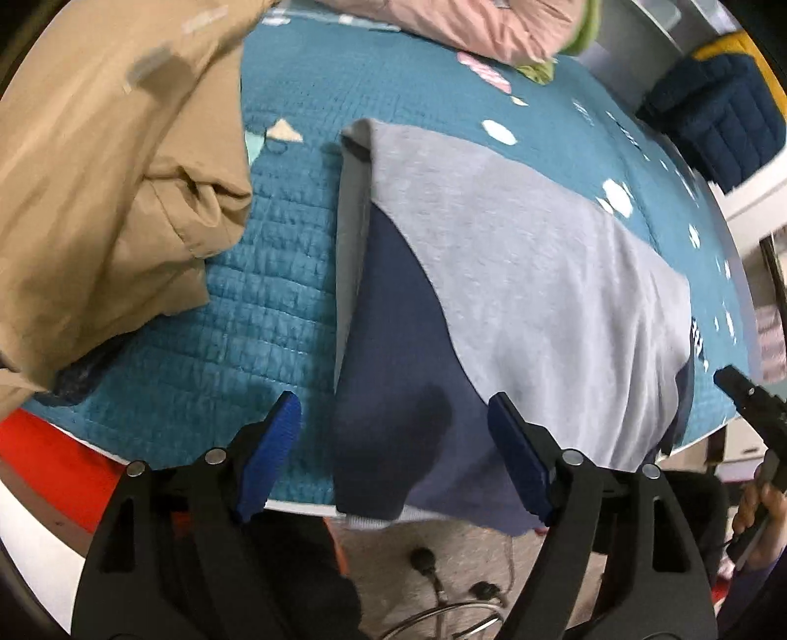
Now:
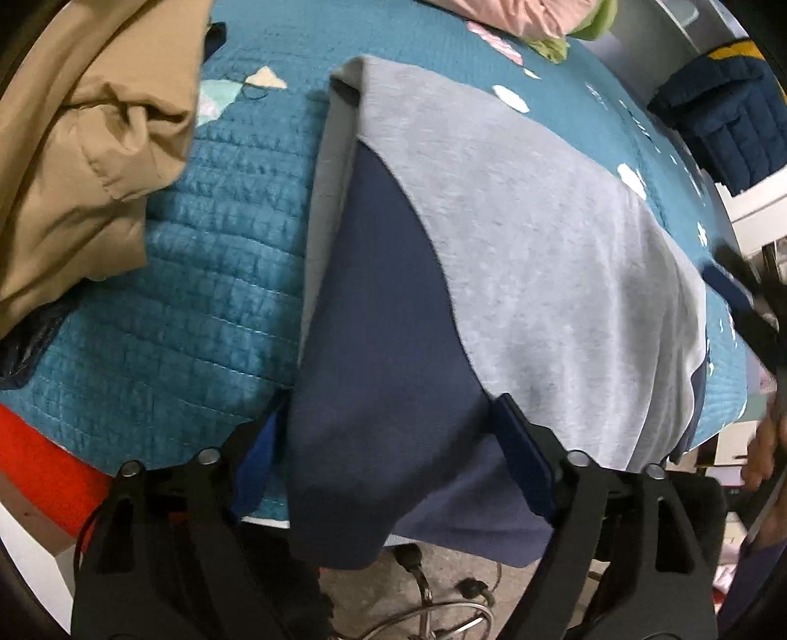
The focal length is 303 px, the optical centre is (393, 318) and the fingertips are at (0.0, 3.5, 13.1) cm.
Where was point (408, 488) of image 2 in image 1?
[416, 467]
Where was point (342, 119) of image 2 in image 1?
[355, 173]
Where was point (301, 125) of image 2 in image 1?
[320, 178]
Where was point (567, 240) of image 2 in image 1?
[543, 267]
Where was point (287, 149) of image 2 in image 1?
[311, 202]
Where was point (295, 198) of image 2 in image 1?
[322, 244]
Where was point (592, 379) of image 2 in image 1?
[569, 380]
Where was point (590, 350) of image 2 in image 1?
[567, 356]
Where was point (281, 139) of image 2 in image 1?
[305, 191]
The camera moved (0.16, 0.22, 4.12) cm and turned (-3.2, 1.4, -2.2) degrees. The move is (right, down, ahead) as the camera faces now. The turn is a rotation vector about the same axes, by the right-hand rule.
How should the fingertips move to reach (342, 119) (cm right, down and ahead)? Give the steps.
Match in image 1: (355, 173)
Lens distortion: too large to triangulate
Estimated depth: about 13.9 cm
Right of the camera: about -2.8 cm
Down from the camera: about -11.0 cm
From the fingertips = (right, down, depth) - fingertips = (-2.8, -11.0, 13.9) - (0.0, 3.5, 13.1) = (-2.8, -14.5, 0.8) cm
Between the fingers? no
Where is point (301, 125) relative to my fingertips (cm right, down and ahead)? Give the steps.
Match in image 1: (320, 178)
Lens distortion: too large to triangulate
Estimated depth: about 14.8 cm
Right of the camera: about -5.5 cm
Down from the camera: about -11.5 cm
From the fingertips = (right, down, depth) - fingertips = (-5.5, -11.5, 14.8) - (0.0, 3.5, 13.1) = (-5.5, -15.0, 1.7) cm
Between the fingers? no
